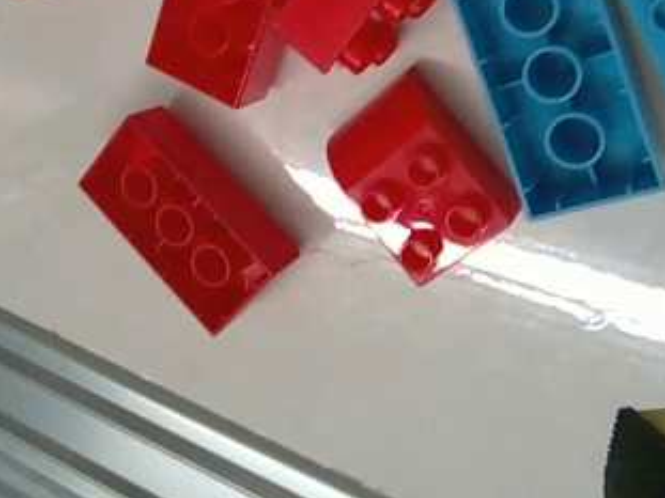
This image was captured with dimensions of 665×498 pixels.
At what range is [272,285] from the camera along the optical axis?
266 mm

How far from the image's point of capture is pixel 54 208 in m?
0.292

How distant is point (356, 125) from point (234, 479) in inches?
5.54

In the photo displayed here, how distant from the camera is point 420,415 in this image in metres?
0.260

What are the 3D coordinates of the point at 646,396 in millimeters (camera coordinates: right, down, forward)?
(81, 38, 232)

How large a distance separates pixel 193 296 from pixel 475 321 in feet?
0.269

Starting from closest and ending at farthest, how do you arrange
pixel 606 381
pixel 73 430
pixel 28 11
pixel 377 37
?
1. pixel 377 37
2. pixel 606 381
3. pixel 28 11
4. pixel 73 430

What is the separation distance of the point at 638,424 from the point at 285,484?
0.213 meters

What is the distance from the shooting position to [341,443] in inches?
10.82

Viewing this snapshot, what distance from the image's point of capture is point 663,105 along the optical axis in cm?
20.5

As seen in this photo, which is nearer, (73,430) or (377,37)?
(377,37)

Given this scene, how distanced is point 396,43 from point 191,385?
0.462 feet

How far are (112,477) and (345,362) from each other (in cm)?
11.8

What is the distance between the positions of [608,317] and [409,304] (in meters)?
0.054

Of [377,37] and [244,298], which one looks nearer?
[377,37]

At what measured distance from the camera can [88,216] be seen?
286 millimetres

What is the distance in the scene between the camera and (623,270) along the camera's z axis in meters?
0.223

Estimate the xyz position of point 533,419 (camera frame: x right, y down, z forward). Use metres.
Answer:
(0.055, 0.047, 0.247)

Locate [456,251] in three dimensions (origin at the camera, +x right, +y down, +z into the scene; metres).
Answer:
(0.031, 0.000, 0.219)

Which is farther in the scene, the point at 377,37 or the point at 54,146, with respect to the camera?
the point at 54,146

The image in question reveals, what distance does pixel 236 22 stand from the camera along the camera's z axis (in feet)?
0.715

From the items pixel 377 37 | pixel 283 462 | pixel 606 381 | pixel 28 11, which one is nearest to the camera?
pixel 377 37

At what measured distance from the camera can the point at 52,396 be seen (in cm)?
32.5
